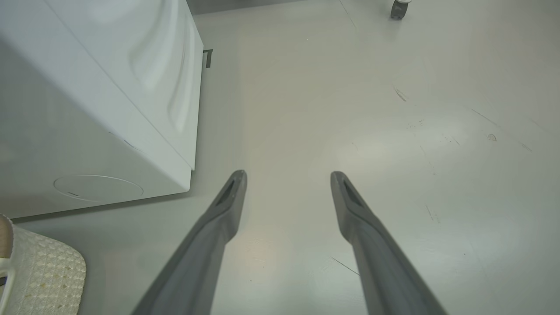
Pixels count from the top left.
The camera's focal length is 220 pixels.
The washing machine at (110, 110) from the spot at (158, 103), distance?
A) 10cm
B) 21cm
A

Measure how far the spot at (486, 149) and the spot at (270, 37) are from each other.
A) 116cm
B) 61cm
B

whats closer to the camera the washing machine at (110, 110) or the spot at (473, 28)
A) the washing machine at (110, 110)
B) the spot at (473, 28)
A

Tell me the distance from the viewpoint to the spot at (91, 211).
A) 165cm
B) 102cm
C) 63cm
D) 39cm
D

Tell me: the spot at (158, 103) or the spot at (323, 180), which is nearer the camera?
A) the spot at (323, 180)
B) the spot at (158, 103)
B

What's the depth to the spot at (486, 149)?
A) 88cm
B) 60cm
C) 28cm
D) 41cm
D

